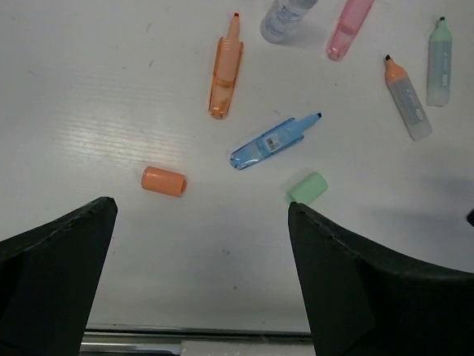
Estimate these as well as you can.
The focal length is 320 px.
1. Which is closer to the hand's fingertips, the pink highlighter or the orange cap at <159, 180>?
The orange cap.
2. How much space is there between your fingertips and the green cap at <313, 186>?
~0.223 m.
